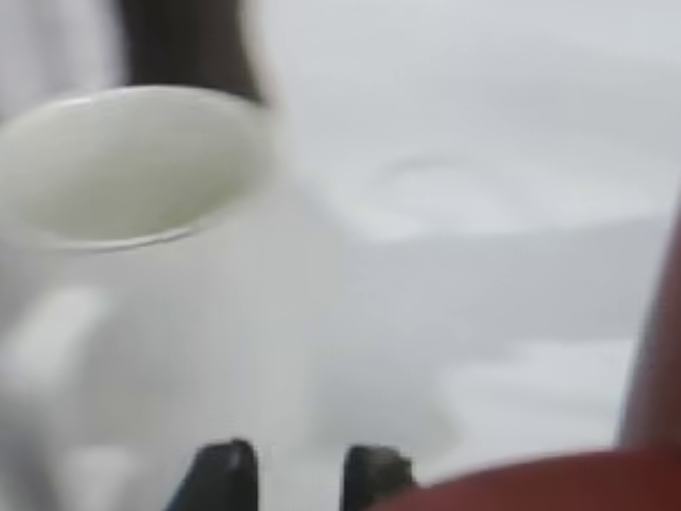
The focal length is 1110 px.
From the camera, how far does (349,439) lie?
0.315 m

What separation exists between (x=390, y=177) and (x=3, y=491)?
0.201m

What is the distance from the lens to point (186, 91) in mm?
312

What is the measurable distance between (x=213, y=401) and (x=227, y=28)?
0.502 feet

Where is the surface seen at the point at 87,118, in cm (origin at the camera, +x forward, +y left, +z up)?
(31.1, 7.2, 3.9)

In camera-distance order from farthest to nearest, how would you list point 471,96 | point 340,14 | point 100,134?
point 340,14 > point 471,96 > point 100,134

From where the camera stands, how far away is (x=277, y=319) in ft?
0.924

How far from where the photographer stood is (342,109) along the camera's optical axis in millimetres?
486

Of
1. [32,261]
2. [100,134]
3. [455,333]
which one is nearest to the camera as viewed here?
[32,261]

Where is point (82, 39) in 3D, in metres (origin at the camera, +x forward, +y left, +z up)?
(0.507, 0.119, 0.100)

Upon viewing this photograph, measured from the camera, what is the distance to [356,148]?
45.7 centimetres

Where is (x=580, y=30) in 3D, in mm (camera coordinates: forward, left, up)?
(550, -117, 110)

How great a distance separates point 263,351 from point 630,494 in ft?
0.672

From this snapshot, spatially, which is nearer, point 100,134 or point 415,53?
point 100,134

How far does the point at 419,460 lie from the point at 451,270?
93mm

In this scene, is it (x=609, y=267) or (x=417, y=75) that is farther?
(x=417, y=75)

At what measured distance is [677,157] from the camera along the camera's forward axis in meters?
0.446

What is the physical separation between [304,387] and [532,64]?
0.269 meters

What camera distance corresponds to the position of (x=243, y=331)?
0.893 feet

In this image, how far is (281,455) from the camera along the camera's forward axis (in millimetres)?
299

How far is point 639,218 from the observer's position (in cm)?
40.9

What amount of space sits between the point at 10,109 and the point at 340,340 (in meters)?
0.219
